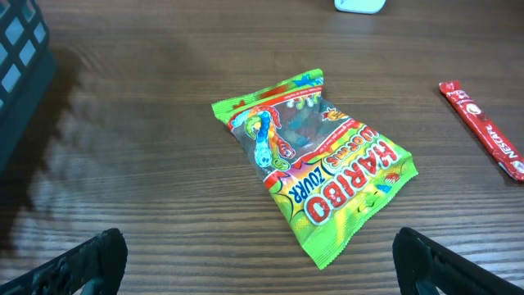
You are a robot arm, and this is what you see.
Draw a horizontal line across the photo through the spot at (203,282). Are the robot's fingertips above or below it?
above

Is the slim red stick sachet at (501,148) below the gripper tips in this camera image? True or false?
false

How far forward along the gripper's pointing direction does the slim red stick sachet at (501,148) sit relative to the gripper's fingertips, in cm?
20

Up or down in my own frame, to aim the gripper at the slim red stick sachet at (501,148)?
down

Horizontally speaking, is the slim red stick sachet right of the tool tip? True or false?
true

